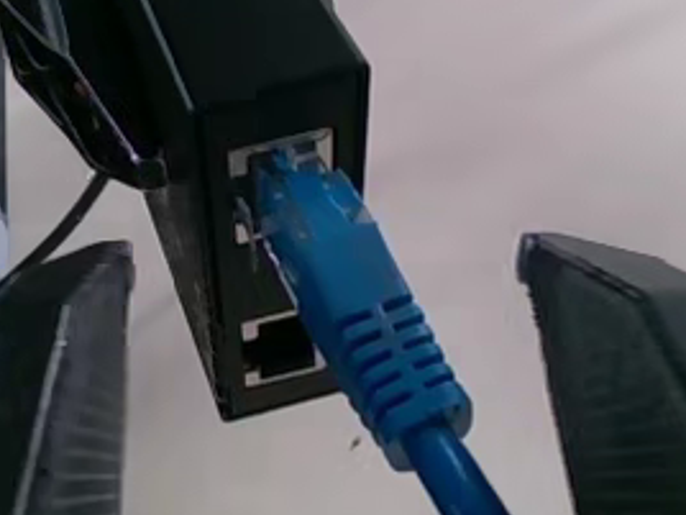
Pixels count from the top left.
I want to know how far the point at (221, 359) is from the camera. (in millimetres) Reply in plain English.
The point at (221, 359) has a depth from the camera of 130 mm.
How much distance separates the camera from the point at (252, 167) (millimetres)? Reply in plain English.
The point at (252, 167) sits 112 mm from the camera.
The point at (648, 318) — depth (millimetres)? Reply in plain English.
Looking through the camera, the point at (648, 318) is about 80 mm away.
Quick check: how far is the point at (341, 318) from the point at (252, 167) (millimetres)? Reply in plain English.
The 3D distance between the point at (341, 318) and the point at (252, 167) comes to 24 mm.
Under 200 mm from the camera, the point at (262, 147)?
Yes.
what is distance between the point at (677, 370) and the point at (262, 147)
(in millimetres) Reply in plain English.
The Euclidean distance from the point at (677, 370) to the point at (262, 147) measures 53 mm.
